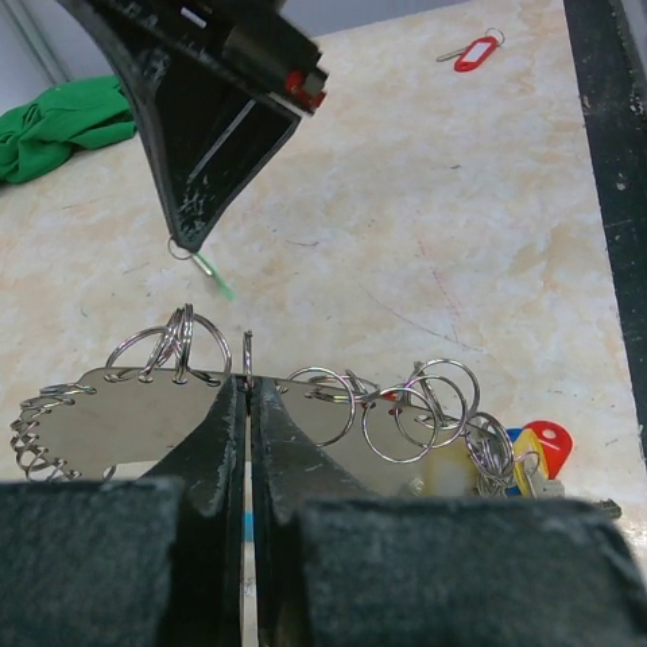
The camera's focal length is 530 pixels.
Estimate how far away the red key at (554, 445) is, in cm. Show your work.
Real span ≈ 2.1 cm
Endpoints: (542, 421), (563, 463)
Span in the image = sqrt((563 - 542)^2 + (463 - 421)^2) = 47 px
Distance from the camera = focal length * real span / span in the image = 530 * 2.1 / 47 = 23.7 cm
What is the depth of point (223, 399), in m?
0.13
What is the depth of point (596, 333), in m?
0.27
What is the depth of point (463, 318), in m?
0.30
